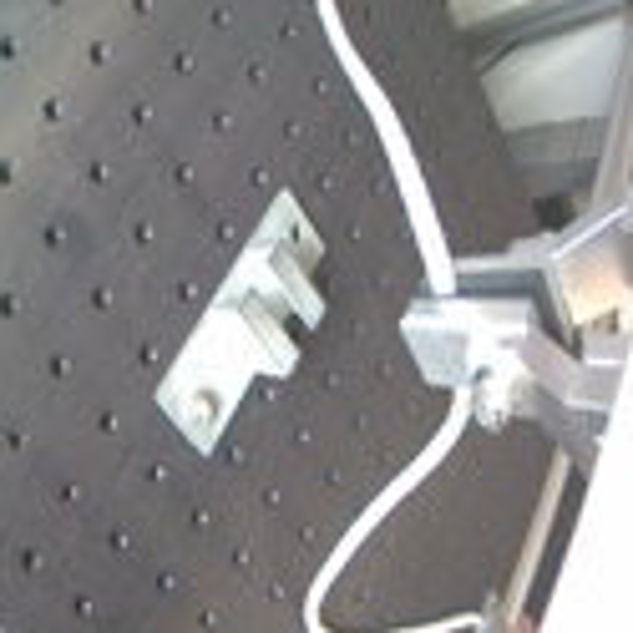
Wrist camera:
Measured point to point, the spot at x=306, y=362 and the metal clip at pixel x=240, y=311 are 5.9 cm apart.
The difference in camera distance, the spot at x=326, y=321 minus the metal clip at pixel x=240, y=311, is 5.9 cm.
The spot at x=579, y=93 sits 103.9 cm from the camera.
